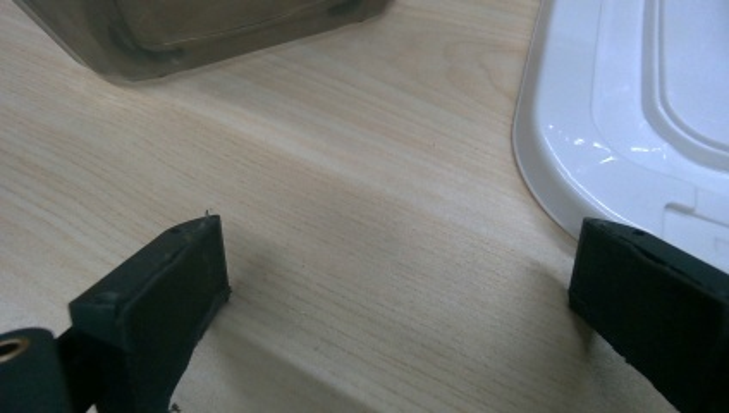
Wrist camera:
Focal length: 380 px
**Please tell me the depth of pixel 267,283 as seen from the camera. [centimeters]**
Close to 10 centimeters.

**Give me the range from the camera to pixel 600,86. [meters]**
It's about 0.12 meters away.

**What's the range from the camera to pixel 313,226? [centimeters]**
Depth: 11 centimeters.

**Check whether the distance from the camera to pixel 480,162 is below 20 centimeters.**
Yes

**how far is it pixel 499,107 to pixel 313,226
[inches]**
The distance is about 3 inches.

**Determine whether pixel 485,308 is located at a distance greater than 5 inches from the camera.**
No

